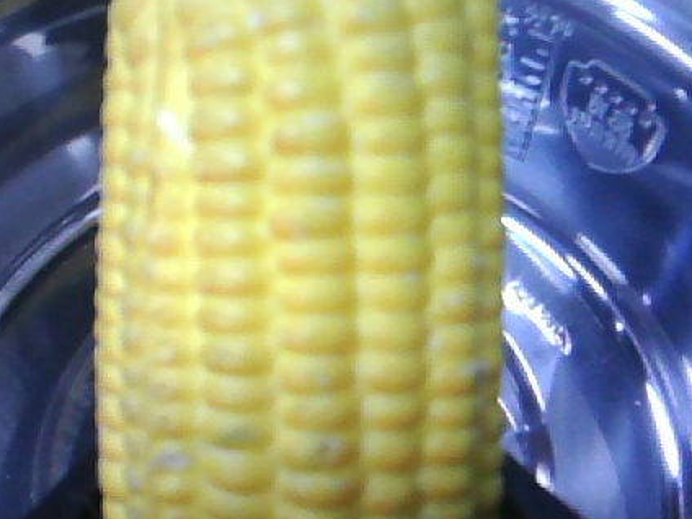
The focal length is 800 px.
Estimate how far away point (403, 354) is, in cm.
7.4
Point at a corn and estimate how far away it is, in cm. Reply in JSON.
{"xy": [301, 343], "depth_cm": 7.2}
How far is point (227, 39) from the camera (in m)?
0.073
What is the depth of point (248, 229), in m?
0.072
